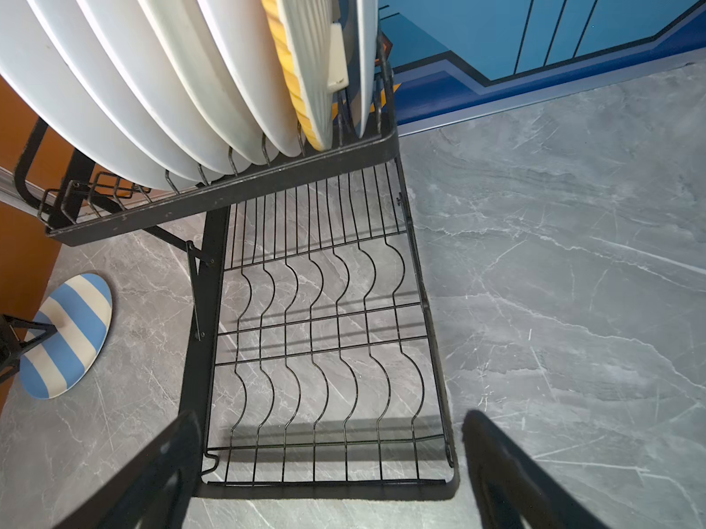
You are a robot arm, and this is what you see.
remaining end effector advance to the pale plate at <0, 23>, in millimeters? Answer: 86
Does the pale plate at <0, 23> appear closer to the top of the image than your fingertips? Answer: yes
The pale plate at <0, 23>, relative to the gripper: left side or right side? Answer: left
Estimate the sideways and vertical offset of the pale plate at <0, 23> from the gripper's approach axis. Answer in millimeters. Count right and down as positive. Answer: (-138, -114)
